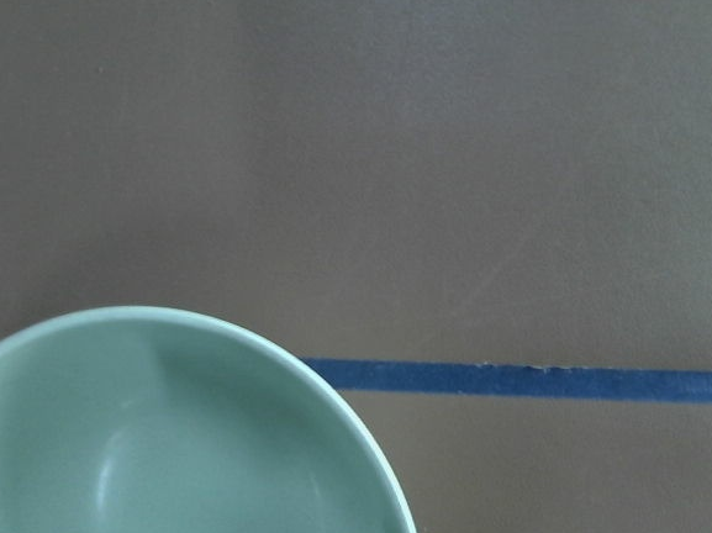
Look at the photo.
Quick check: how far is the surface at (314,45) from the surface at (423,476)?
14.6 centimetres
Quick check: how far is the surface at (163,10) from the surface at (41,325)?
11.6 centimetres
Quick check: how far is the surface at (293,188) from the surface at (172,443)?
9.0 centimetres
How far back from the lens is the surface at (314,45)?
19.1 centimetres
